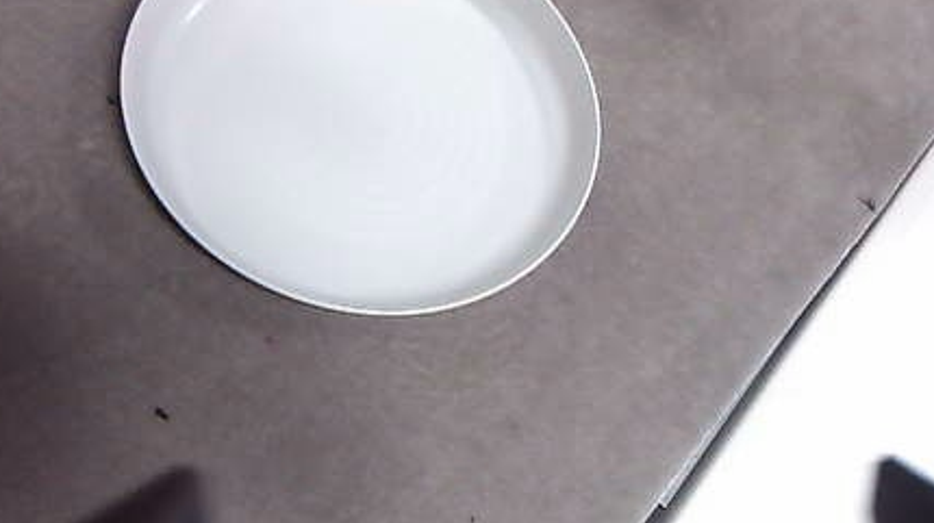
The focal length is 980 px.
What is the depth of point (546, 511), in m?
0.36
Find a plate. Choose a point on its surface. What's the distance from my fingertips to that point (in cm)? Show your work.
Where the fingertips would meet: pixel (547, 487), depth ≈ 12.3 cm
Plate: pixel (361, 109), depth ≈ 40.2 cm
Forward = object depth - fingertip depth = 40.2 - 12.3 = 27.9 cm
Right of the fingertips ≈ -7.4 cm
Down from the fingertips ≈ -8.7 cm
Distance = √(forward² + right² + down²) = √(27.9² + (-7.4)² + (-8.7)²) = 30.1 cm
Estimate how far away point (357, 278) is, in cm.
37.3
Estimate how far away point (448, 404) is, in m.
0.37
